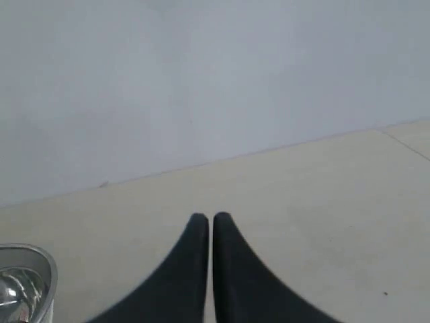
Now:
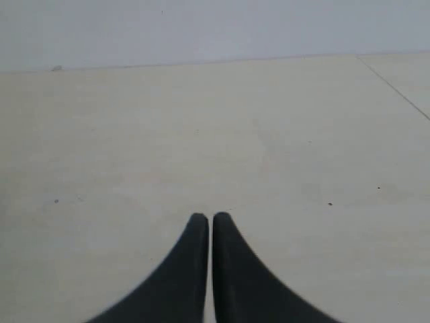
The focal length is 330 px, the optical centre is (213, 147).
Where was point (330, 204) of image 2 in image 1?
[385, 293]
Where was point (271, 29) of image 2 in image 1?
[292, 120]
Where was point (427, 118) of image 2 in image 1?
out of view
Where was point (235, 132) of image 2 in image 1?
[275, 227]
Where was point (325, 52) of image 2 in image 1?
[348, 131]
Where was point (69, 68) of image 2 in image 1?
[117, 184]
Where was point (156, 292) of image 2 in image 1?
on the gripper
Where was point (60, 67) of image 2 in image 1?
[109, 184]
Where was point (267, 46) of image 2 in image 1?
[292, 135]
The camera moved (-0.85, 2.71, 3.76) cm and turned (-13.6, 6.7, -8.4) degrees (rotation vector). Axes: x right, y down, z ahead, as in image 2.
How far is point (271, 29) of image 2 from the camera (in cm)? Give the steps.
Same point in image 1: (292, 120)
Lens distortion: small
With the camera's turn undone = (292, 120) rotated by (13.6, -6.7, 8.4) degrees = (264, 49)
Parallax in y = 49 − 29 = 20 px
Pixels from centre = 49 − 147 = -98 px
Depth = (focal length × move down − pixels from centre × move ahead) / parallax = (330 × 2.71 − (-98) × 3.76) / 20 = (894.3 − (-368.48)) / 20 = 1262.78 / 20 = 63.1 cm
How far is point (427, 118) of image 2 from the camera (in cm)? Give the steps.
Same point in image 1: out of view, so can't triangulate
Estimated depth ≈ 48.0 cm
